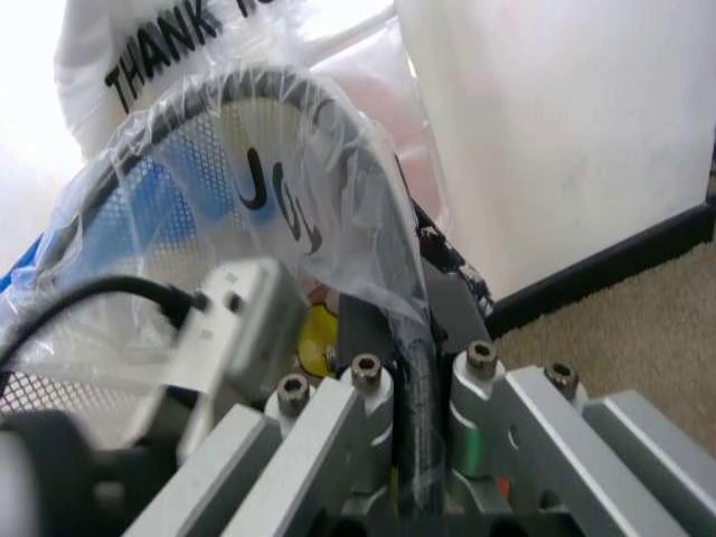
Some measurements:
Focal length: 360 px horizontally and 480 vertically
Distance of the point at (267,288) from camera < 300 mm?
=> Yes
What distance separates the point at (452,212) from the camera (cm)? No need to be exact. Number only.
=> 45
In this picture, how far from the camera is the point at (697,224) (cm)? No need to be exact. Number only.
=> 49
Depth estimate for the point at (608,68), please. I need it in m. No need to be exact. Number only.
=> 0.39
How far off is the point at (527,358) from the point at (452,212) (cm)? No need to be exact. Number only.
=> 20
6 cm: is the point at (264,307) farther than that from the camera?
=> Yes
